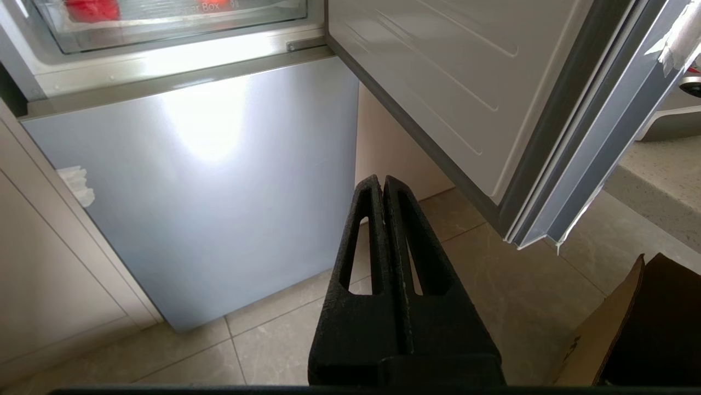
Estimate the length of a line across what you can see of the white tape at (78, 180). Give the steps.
Actual size ≈ 7.5 cm
Endpoints: (68, 167), (93, 200)
Size in pixels = √((93 − 68)² + (200 − 167)²) = 41 px
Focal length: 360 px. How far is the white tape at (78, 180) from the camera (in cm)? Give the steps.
Depth = focal length × actual size / size in pixels = 360 × 7.5 / 41 = 65.9 cm
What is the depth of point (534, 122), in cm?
31.7
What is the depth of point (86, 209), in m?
0.688
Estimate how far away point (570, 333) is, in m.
1.113
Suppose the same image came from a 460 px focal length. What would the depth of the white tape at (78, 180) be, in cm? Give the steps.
Depth = focal length × actual size / size in pixels = 460 × 7.5 / 41 = 84.1 cm
